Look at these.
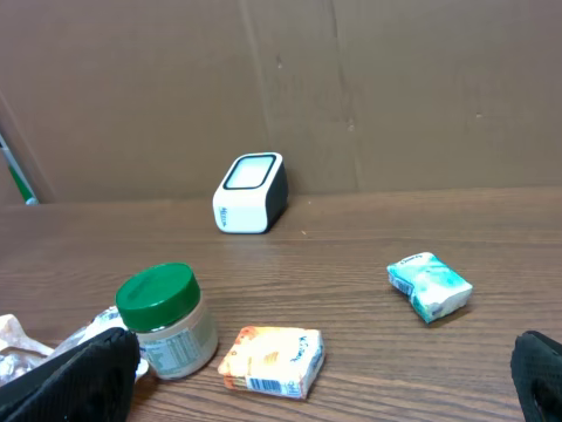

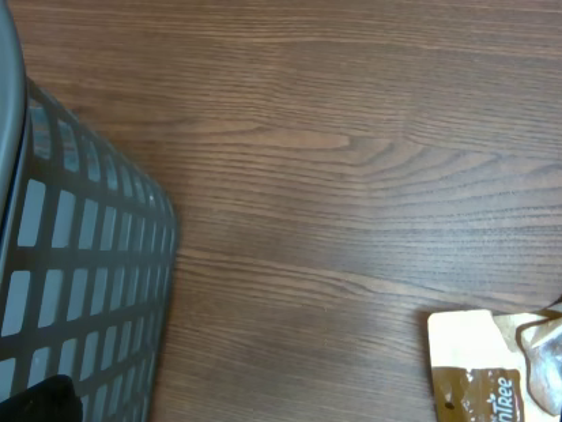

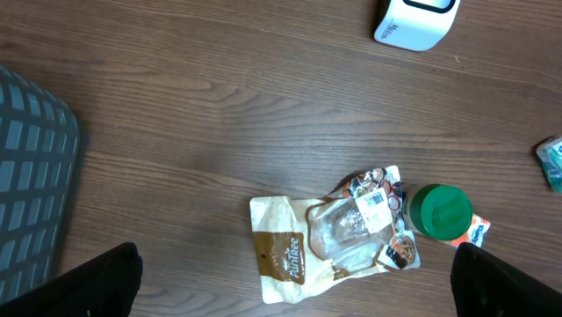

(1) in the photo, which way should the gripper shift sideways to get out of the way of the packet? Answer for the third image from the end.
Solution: left
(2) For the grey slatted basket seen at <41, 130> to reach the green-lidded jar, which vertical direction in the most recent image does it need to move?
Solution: down
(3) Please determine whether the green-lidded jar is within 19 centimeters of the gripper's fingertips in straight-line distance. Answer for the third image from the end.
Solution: no
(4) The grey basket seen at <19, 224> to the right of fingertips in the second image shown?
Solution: no
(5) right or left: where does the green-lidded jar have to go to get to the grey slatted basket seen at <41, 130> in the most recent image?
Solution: left
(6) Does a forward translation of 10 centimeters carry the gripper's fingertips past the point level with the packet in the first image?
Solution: no
